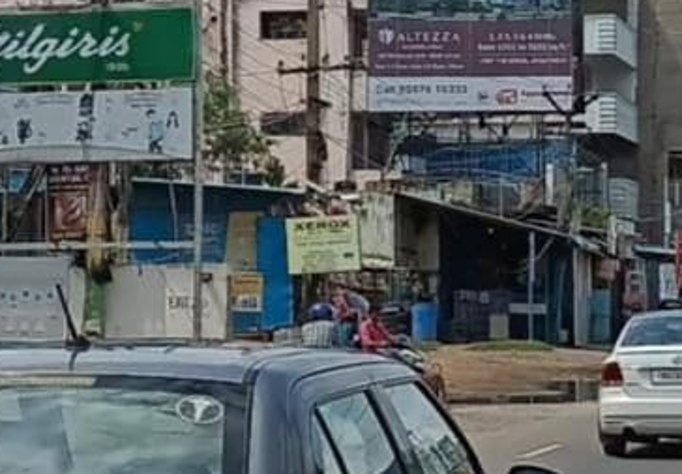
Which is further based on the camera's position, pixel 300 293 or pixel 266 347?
pixel 300 293

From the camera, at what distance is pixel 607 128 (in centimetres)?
6596

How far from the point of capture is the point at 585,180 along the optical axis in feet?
207

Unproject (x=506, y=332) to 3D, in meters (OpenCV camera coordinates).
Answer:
(4.52, 2.60, 55.14)

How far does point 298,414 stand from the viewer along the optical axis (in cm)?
483

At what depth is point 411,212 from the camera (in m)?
48.9

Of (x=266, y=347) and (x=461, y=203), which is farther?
(x=461, y=203)

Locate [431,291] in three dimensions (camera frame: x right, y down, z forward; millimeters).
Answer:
(2290, 1368, 51014)

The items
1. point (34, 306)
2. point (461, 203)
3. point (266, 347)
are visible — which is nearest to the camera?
point (266, 347)

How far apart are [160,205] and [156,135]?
43.0 ft

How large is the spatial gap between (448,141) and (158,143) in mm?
29783

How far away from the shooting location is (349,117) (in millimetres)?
61661

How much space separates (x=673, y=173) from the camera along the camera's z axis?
7372cm

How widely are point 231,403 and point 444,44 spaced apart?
169 feet

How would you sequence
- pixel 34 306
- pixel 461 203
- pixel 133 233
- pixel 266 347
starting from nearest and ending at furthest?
1. pixel 266 347
2. pixel 34 306
3. pixel 133 233
4. pixel 461 203

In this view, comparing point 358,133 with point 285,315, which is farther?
point 358,133

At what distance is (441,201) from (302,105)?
46.5 feet

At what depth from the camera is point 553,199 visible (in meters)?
55.6

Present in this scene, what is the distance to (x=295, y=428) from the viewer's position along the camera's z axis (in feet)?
15.6

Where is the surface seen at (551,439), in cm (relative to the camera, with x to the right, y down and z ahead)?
(258, 248, 2478)

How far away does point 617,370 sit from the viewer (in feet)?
70.9

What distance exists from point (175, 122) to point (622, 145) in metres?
40.4

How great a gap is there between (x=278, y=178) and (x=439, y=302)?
17.2 ft
